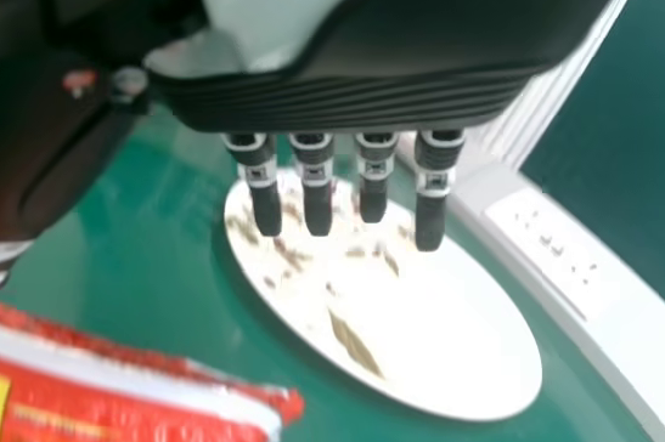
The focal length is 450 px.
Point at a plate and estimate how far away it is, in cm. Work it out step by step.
Location: (423, 327)
Endpoints: (230, 193), (535, 397)
Size in the image = √((535 - 230)² + (397 - 193)²) = 367 px
Real size ≈ 27.8 cm
Distance from the camera = focal length × real size / size in the image = 450 × 27.8 / 367 = 34.1 cm
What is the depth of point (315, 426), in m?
0.219
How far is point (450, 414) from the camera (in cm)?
25.4
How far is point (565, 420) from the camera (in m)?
0.337
